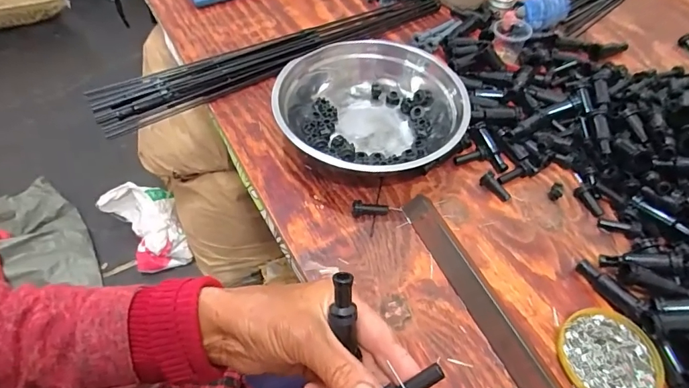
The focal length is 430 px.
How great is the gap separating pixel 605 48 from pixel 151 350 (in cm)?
72.8

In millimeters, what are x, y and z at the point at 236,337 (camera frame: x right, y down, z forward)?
(-69, 92, 276)

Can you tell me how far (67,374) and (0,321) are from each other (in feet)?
0.191

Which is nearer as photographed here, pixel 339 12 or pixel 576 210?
pixel 576 210

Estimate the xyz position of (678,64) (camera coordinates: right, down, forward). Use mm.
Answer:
(511, -198, 660)

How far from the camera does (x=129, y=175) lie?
4.765ft

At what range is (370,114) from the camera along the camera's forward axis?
565 millimetres

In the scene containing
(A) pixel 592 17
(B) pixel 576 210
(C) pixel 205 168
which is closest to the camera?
(B) pixel 576 210

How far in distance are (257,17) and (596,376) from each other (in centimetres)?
64.6

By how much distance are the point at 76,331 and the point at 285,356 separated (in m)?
0.152

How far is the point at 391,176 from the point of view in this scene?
501mm

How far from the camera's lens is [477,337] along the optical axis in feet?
1.297

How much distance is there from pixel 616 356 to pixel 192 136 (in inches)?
33.21

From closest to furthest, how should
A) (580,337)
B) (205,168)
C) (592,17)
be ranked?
1. (580,337)
2. (592,17)
3. (205,168)

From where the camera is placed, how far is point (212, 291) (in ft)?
0.968

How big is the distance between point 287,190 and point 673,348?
0.394 m

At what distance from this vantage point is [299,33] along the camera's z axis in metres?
0.640

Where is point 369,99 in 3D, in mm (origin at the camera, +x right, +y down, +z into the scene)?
(34, -127, 584)

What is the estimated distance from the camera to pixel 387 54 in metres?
0.563

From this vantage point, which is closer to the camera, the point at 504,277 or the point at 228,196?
the point at 504,277

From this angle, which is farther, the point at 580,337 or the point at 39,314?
the point at 580,337

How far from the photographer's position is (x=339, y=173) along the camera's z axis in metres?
0.505

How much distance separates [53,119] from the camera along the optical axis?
153.2cm
